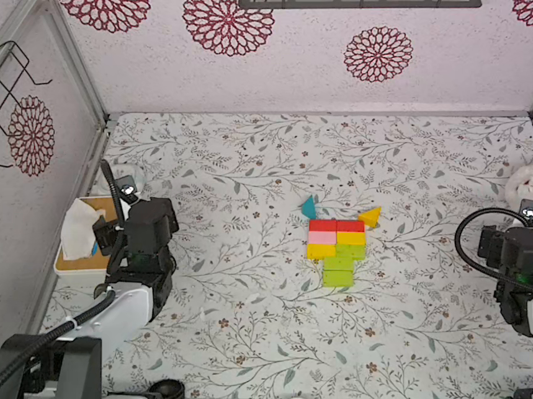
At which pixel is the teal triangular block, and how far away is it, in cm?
(308, 207), 103.8 cm
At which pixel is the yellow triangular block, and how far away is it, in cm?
(371, 217), 102.1 cm
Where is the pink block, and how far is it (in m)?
(322, 236), 0.991 m
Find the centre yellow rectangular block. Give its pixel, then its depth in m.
(355, 236), 0.995 m
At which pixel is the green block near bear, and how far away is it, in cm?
(357, 251), 96.5 cm
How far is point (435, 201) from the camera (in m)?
1.065
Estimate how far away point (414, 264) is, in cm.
96.1
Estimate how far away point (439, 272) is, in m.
0.953
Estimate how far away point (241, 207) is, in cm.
105.7
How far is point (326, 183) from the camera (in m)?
1.099
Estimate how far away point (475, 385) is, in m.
0.816
